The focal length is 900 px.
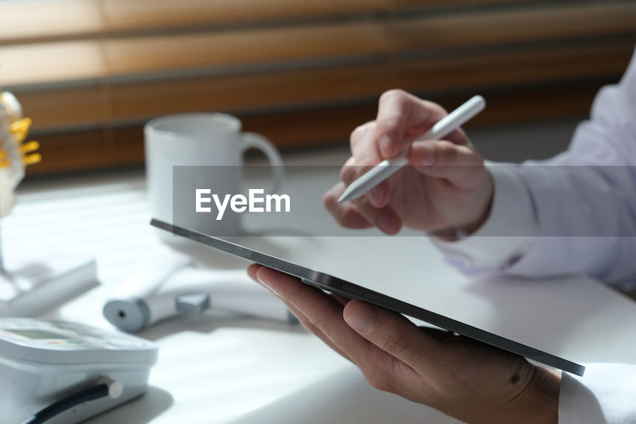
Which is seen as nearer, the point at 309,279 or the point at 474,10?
the point at 309,279

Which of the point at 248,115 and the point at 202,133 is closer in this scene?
the point at 202,133

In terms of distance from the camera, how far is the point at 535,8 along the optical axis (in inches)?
59.4

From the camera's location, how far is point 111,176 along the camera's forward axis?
1.22 m

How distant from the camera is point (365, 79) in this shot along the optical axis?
1.36 m

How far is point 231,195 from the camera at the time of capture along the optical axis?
0.99 m

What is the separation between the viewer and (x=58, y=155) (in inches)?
47.8

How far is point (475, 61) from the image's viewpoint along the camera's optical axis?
1.43 meters

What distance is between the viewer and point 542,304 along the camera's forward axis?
808 millimetres

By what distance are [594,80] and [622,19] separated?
0.11m

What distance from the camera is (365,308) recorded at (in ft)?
1.87

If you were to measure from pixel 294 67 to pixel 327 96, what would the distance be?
2.8 inches

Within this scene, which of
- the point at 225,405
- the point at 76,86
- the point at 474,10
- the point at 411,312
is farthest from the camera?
the point at 474,10

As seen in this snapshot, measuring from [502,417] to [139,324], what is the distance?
0.32 m

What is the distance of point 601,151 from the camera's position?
1.02 metres

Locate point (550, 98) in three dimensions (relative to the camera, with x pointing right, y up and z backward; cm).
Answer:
(38, 19, -147)

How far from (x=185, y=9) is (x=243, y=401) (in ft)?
2.39

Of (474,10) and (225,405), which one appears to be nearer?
(225,405)

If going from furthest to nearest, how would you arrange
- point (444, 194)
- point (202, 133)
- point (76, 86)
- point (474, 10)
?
1. point (474, 10)
2. point (76, 86)
3. point (202, 133)
4. point (444, 194)

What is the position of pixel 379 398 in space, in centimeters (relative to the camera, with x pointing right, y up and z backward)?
(4, -14, -65)

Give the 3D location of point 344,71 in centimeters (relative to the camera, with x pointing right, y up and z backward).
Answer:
(4, 21, -135)

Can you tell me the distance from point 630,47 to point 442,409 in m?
1.08

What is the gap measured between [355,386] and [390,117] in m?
0.26
